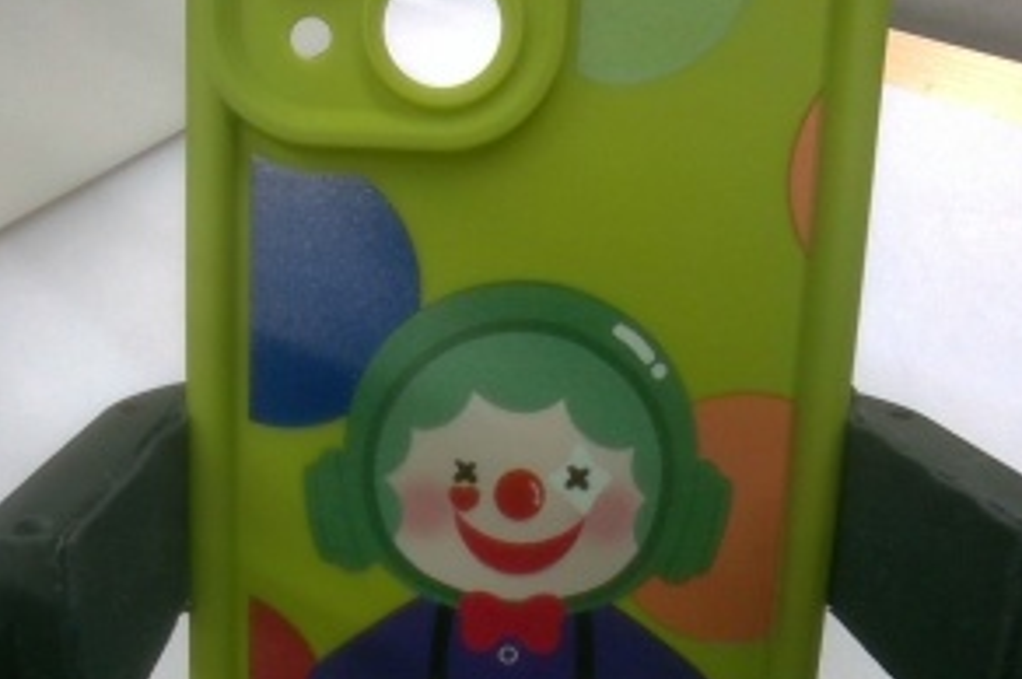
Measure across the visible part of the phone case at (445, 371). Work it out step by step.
Actual span ≈ 6.7 cm
Endpoints: (190, 371), (848, 371)
Span in the image = 848 − 190 = 658 px
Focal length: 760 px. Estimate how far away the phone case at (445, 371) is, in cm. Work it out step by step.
Distance from the camera = focal length × actual span / span in the image = 760 × 6.7 / 658 = 7.7 cm
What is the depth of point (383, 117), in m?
0.073
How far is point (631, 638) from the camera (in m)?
0.079
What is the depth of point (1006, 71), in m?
0.360
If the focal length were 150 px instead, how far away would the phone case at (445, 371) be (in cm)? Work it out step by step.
Distance from the camera = focal length × actual span / span in the image = 150 × 6.7 / 658 = 1.5 cm
